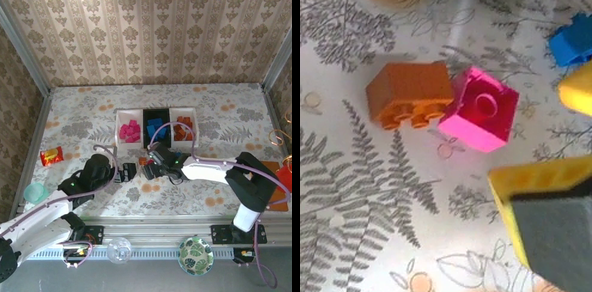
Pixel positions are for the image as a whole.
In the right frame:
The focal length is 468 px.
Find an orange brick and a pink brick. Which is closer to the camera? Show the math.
Orange brick: pixel (409, 93), depth ~ 21.2 cm
Pink brick: pixel (482, 109), depth ~ 23.8 cm
Comparison: 21.2 < 23.8
Closer: orange brick
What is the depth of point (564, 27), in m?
0.295
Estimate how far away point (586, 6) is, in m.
0.334
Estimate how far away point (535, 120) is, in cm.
27.6
